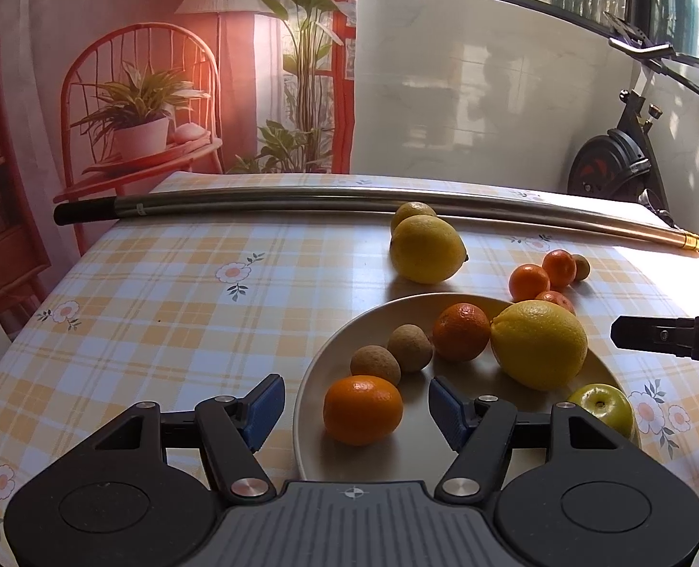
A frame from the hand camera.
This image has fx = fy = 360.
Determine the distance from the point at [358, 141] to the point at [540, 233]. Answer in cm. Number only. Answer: 112
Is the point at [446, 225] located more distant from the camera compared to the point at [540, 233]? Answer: no
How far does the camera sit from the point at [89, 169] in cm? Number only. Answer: 64
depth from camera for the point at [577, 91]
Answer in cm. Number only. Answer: 117
